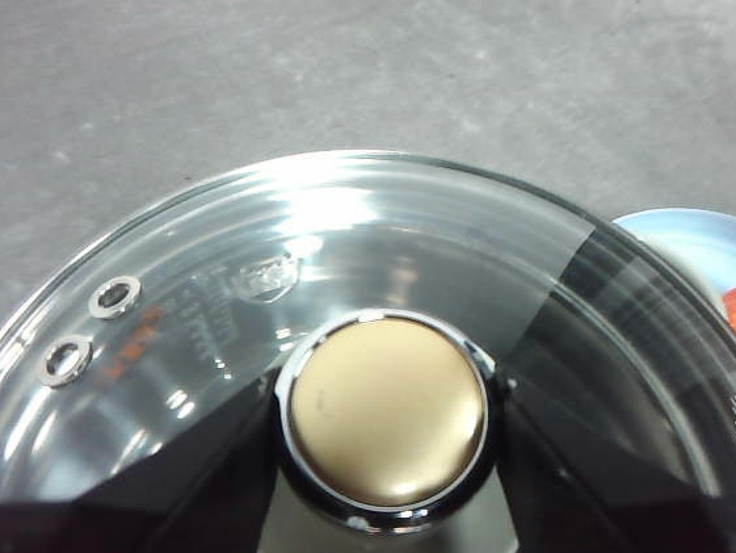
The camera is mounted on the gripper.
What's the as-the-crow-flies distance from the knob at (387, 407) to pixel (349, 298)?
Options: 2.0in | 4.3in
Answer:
4.3in
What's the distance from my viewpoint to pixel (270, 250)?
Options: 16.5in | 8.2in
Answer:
8.2in
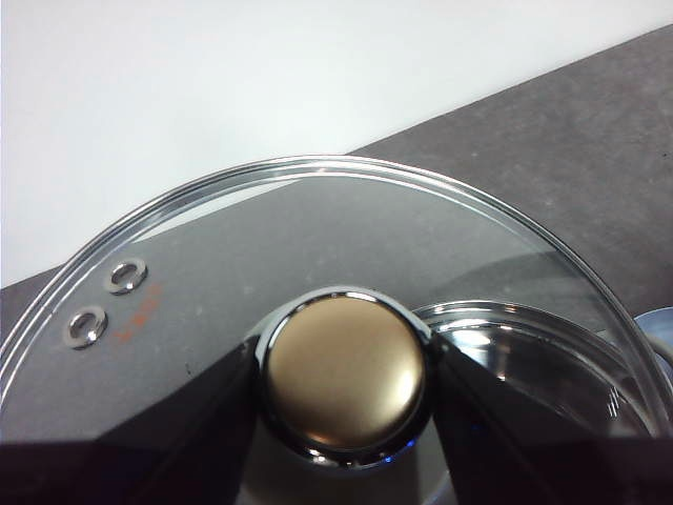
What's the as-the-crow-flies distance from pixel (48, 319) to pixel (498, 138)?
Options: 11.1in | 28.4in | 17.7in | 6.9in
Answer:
28.4in
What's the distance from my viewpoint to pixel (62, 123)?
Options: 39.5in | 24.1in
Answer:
24.1in
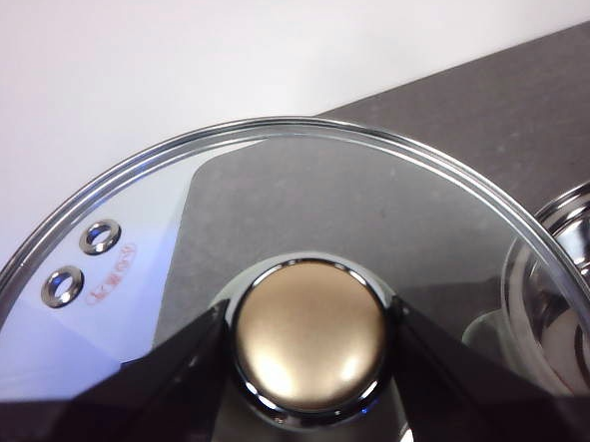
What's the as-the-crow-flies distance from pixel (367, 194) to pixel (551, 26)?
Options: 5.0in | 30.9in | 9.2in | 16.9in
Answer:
16.9in
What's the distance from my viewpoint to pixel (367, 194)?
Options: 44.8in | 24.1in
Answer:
24.1in
